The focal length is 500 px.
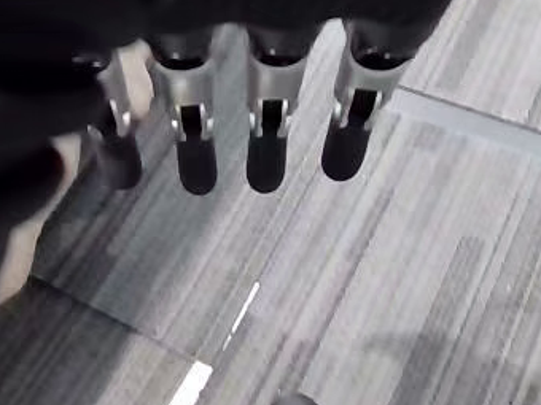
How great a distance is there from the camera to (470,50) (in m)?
0.751

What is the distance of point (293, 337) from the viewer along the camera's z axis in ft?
1.891

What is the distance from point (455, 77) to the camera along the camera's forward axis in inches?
28.84

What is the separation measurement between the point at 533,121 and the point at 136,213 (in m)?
0.539

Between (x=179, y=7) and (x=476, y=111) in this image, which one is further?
(x=476, y=111)

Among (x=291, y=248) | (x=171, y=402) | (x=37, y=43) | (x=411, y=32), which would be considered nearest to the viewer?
(x=37, y=43)

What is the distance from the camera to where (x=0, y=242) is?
2.92 inches

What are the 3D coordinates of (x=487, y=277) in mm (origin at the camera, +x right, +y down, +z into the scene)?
(259, 90, 592)

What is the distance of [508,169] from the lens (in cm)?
65.6

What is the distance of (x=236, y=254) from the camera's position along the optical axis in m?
0.640

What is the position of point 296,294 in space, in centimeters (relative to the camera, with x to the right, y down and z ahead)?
(3.2, 11.4, 60.4)

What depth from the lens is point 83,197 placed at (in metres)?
0.709

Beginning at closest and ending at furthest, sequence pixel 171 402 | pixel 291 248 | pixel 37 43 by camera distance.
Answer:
1. pixel 37 43
2. pixel 171 402
3. pixel 291 248

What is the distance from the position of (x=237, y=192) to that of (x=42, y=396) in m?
0.358

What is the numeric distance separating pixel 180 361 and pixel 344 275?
22.7 cm

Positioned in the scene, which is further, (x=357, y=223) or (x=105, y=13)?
(x=357, y=223)

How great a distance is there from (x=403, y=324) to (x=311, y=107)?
0.339 m

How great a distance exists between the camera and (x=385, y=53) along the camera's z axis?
0.122 m

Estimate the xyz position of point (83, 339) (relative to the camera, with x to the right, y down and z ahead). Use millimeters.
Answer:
(-235, 171, 604)

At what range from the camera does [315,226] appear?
64.9 centimetres

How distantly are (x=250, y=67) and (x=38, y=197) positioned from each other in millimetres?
97

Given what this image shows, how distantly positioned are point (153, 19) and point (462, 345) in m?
0.567

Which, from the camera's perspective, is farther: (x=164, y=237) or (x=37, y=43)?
(x=164, y=237)
